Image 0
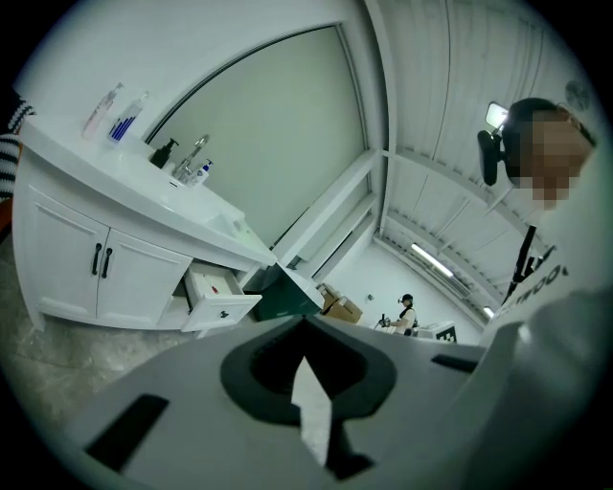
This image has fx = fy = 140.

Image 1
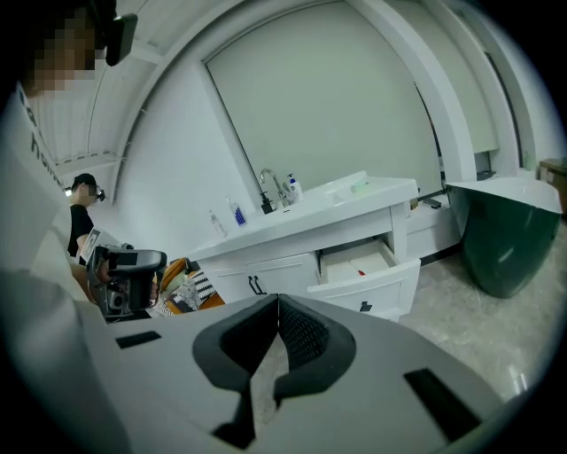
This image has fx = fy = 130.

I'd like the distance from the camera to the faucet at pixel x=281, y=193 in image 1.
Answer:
about 81 centimeters
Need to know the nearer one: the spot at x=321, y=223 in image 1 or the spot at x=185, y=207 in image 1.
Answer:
the spot at x=321, y=223 in image 1
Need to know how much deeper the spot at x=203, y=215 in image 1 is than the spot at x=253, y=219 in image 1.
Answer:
about 27 centimeters
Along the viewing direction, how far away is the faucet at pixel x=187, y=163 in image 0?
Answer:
about 52 centimeters
